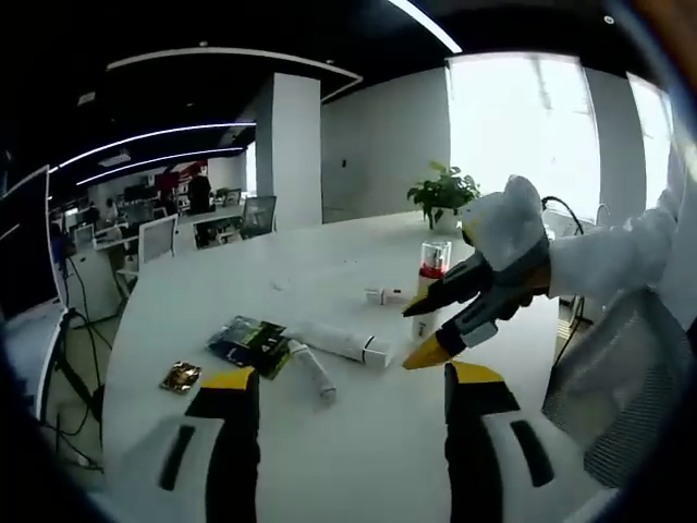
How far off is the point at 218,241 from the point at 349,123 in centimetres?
276.2

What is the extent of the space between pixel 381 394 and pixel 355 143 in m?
3.693

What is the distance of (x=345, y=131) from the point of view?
3.409m

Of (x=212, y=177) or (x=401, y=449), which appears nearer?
(x=401, y=449)

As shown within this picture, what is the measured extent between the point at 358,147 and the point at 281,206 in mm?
1553

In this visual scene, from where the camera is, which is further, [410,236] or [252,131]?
[252,131]

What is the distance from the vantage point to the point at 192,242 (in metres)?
1.901

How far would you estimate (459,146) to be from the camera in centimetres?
224.1

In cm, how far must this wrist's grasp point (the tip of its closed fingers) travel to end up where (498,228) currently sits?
14.1

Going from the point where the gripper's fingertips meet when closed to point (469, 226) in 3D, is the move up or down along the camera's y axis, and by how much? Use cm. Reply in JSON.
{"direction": "up", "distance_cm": 7.9}

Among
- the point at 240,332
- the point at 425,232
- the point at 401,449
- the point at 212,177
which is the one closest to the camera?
the point at 401,449

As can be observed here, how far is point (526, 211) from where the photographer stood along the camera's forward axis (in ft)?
0.439

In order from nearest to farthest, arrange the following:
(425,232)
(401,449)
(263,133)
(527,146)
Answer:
(401,449), (425,232), (527,146), (263,133)

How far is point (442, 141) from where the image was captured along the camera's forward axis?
2321 mm

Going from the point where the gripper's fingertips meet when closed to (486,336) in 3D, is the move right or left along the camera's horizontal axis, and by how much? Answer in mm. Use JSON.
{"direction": "right", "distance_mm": 118}

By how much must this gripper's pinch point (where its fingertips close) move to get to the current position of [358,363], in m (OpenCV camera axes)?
(0.011, 0.098, 0.184)

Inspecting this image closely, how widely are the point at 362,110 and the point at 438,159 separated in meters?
1.583

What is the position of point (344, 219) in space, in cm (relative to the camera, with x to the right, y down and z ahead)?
(-14.7, -70.8, 391.7)

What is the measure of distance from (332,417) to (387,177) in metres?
3.197

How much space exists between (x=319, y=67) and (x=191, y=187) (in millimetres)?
3005

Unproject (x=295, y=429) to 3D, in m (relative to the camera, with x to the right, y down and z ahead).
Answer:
(-0.065, 0.190, 0.200)

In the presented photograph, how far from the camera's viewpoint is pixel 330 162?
3848 mm

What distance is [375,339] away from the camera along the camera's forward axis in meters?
0.319

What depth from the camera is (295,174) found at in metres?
2.823

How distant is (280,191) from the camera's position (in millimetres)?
2762

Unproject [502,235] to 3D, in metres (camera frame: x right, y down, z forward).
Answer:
(0.117, -0.019, 0.152)

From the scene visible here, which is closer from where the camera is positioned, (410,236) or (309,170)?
(410,236)
